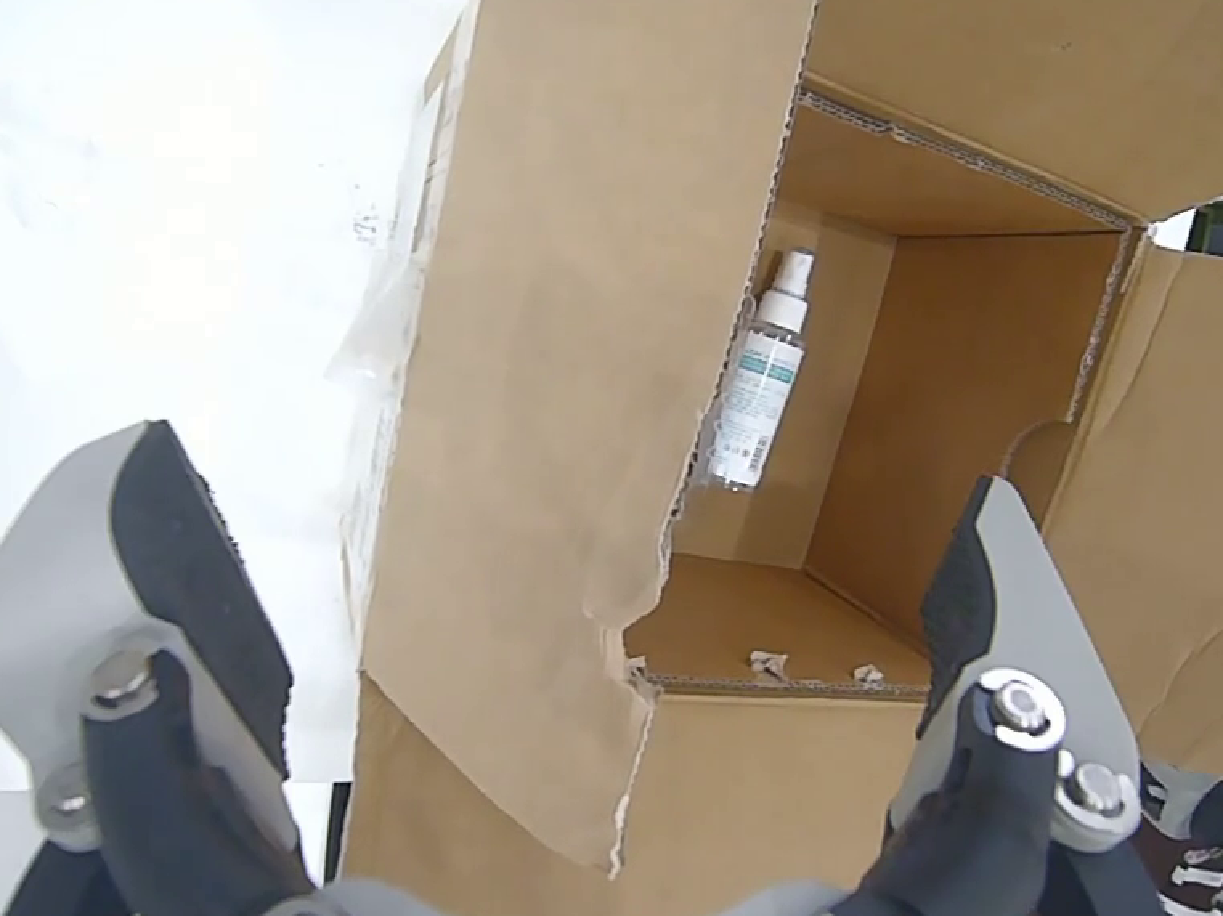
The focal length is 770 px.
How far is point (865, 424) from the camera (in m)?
0.487
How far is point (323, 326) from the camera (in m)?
0.383
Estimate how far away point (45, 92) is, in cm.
32.0
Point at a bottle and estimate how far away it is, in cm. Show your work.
Location: (769, 353)
Edge pixels: (722, 487), (805, 249)
Apparent span = √((805 − 722)² + (487 − 249)²) = 252 px
True span ≈ 14.2 cm
Distance = focal length × true span ÷ apparent span = 770 × 14.2 ÷ 252 = 43.4 cm
